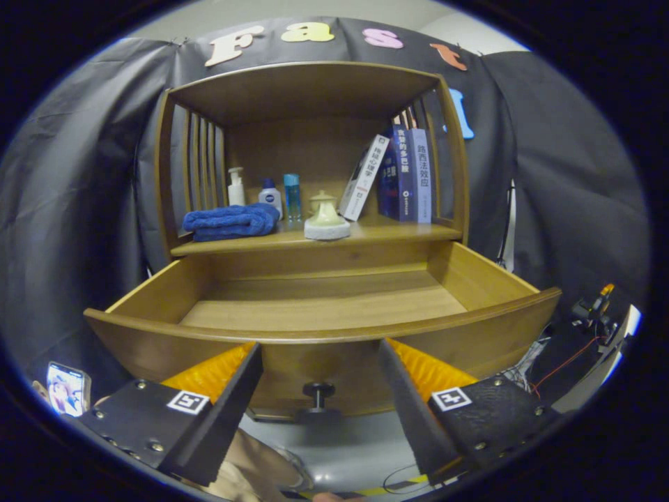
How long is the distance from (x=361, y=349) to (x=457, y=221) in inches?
14.13

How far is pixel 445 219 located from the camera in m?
0.438

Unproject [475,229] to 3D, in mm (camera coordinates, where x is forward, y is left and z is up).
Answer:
(840, -605, 110)

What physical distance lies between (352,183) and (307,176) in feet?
0.530

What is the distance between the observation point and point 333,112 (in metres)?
0.572

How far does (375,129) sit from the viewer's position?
632mm

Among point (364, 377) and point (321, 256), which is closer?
point (364, 377)

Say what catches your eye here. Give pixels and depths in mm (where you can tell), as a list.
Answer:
- drawer (317, 328)
- counter (408, 229)
- wooden cabinet (317, 90): 412 mm
- folded blue towel (231, 221): 387 mm
- pale lidded jar (325, 215): 360 mm

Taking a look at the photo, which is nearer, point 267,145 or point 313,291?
point 313,291

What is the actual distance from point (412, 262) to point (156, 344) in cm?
49.1

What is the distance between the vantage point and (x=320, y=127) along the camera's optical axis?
0.619 m

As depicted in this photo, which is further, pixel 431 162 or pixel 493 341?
pixel 431 162

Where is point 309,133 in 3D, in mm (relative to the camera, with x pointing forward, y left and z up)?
(622, 74, 423)

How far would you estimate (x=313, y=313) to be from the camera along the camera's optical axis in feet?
1.193

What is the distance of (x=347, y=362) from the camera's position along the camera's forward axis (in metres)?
0.142

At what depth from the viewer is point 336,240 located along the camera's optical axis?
0.357 metres

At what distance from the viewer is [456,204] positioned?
0.380 metres

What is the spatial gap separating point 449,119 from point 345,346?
46.2 cm
